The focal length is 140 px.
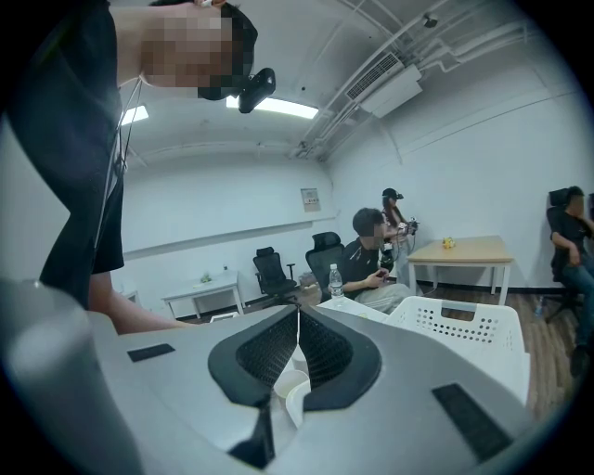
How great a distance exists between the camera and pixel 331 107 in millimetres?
1927

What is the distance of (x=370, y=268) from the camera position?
107.2cm

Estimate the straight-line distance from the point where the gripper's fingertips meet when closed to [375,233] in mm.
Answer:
1045

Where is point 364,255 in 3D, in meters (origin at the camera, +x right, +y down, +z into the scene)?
(0.532, 0.150, 1.056)

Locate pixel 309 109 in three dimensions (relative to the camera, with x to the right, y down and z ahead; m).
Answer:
(0.164, -1.727, 1.529)

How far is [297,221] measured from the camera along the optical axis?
3026 mm

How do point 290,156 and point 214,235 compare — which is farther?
point 290,156

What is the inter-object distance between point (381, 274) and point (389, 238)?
892 millimetres

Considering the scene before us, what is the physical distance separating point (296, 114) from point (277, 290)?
2.562 meters

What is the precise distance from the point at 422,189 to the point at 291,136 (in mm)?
2624

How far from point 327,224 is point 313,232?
17.20 inches

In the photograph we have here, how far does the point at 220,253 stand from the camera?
94.11 inches

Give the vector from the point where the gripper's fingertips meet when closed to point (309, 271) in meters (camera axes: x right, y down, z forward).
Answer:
(0.275, 0.717, 2.969)

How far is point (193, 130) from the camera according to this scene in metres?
1.757

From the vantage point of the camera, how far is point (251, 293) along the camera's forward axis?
2.560m

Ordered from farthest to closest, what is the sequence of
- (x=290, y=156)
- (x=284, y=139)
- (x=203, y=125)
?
1. (x=290, y=156)
2. (x=284, y=139)
3. (x=203, y=125)

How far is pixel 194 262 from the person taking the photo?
2.186 metres

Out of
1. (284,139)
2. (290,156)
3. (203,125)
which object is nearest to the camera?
(203,125)

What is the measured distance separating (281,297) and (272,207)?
5.832ft

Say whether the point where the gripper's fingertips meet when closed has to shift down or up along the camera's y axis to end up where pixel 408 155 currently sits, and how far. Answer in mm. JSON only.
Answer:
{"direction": "up", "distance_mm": 1318}

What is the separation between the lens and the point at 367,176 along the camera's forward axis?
97.12 inches

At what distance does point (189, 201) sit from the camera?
2175mm

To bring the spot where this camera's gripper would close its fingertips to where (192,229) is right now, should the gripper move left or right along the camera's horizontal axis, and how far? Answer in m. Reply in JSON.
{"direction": "left", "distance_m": 1.869}

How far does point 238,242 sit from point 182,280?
1264 millimetres

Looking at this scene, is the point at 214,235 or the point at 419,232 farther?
the point at 214,235

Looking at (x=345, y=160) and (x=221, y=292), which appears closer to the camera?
(x=221, y=292)

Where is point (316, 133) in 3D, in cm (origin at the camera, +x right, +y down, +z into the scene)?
(41.1, -219.2, 256.9)
